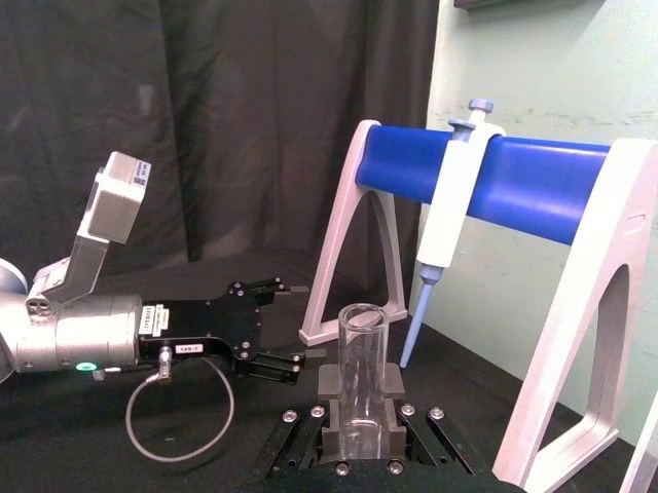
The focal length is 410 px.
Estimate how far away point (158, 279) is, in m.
0.70
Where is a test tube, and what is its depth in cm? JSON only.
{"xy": [362, 320], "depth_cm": 14.0}
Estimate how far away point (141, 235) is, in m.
0.71
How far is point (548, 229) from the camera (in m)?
0.29
